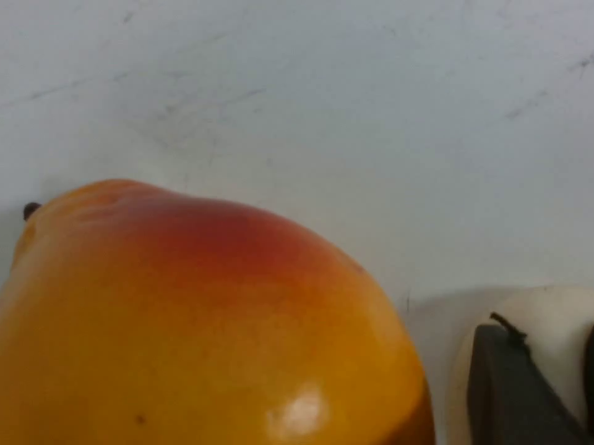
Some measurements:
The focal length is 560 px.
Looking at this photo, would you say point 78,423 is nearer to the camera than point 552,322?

yes

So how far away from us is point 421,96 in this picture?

roughly 0.134 m

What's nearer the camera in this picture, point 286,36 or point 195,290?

point 195,290

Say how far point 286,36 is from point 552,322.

roughly 0.091 m

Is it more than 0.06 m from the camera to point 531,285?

yes

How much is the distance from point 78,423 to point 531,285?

roughly 0.107 m

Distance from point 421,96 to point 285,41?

roughly 0.035 m

